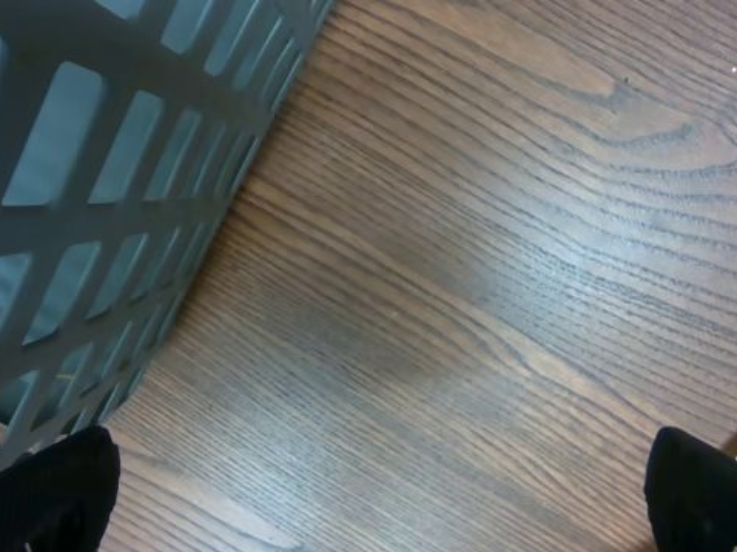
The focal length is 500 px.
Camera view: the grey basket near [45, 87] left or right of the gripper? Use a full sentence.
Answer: To center on the grey basket near [45, 87], the arm must translate left.
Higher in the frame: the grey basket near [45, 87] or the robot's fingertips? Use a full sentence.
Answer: The grey basket near [45, 87] is higher in the frame.
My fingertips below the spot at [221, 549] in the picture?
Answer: No.
